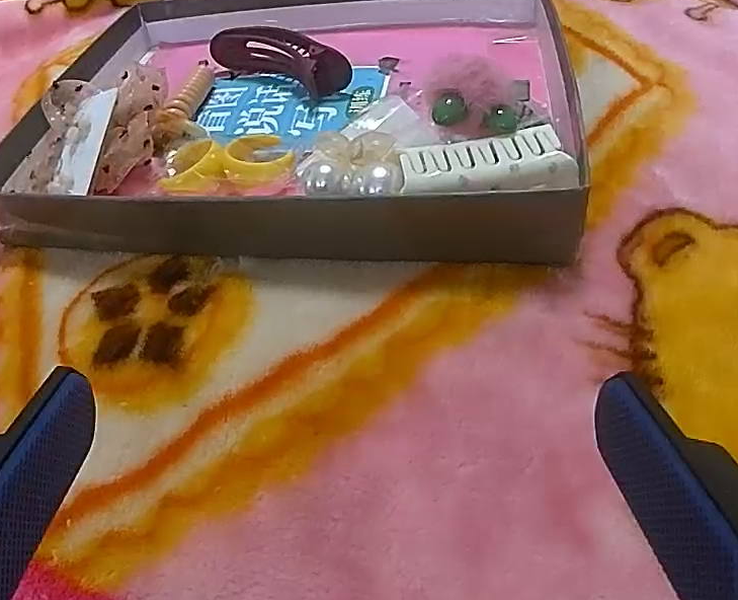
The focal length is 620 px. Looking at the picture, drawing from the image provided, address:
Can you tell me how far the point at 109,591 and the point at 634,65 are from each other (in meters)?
0.37

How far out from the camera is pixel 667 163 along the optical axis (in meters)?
0.27

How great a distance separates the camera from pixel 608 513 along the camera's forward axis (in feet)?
0.57

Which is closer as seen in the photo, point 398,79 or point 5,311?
point 5,311

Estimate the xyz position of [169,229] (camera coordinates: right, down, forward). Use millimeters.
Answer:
(-88, -30, 263)

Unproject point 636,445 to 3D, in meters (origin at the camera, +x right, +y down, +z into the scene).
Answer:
(0.045, 0.026, 0.098)

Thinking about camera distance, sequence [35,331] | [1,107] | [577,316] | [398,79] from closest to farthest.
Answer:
[577,316] < [35,331] < [398,79] < [1,107]

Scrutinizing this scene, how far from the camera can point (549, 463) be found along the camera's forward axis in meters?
0.19

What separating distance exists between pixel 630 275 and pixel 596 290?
0.055 feet

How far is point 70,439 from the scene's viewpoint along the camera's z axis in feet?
0.33

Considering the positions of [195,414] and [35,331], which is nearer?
[195,414]

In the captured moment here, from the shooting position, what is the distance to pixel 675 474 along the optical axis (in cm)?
8.4

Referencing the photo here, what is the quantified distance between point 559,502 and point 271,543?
0.09 m

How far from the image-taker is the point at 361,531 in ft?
0.59

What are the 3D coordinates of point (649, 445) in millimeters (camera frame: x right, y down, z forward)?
(45, 25, 93)

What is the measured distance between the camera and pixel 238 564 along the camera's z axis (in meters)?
0.18

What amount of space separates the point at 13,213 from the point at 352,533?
0.23 meters

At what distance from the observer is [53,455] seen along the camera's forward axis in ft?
0.31

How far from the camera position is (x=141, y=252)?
28.3 cm

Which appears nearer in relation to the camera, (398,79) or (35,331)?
(35,331)

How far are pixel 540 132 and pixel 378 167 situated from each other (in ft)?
0.23

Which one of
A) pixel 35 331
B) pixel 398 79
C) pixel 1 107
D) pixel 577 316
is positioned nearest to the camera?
pixel 577 316

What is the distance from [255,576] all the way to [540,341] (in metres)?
0.13
